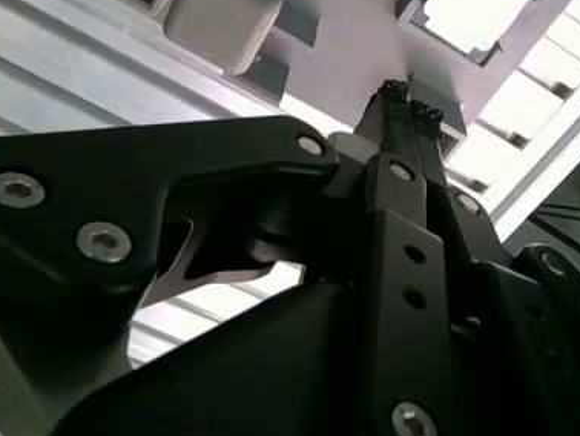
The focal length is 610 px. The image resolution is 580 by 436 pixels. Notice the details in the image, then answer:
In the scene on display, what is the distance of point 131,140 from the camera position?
0.10 meters

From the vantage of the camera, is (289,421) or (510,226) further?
(510,226)

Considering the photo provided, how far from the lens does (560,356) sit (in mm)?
83

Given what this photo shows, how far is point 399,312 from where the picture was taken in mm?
80

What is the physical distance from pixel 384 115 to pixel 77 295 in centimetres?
10.3

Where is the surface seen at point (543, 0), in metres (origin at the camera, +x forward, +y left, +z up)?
(0.299, -0.133, 0.113)

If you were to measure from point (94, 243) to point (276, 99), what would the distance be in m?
0.24

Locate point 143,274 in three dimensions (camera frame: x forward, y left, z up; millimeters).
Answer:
(76, 17, -7)

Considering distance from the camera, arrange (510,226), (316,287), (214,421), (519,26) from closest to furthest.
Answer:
(214,421) → (316,287) → (519,26) → (510,226)

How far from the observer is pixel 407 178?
0.12 metres

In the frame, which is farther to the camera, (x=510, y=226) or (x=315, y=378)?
(x=510, y=226)

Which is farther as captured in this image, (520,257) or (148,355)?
(148,355)

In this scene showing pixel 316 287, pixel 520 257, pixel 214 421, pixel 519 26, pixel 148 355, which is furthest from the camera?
pixel 148 355

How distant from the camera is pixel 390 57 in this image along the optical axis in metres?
0.33

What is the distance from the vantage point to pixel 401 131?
151 mm

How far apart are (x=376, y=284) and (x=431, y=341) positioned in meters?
0.01

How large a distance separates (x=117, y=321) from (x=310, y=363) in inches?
0.94

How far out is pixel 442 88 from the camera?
33.7cm

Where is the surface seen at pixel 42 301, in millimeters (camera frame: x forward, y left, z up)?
(73, 28, -9)

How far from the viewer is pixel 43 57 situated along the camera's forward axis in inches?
14.14

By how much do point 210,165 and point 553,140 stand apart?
0.31 m

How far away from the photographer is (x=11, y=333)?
0.07m

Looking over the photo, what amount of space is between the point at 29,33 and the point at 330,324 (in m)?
0.33
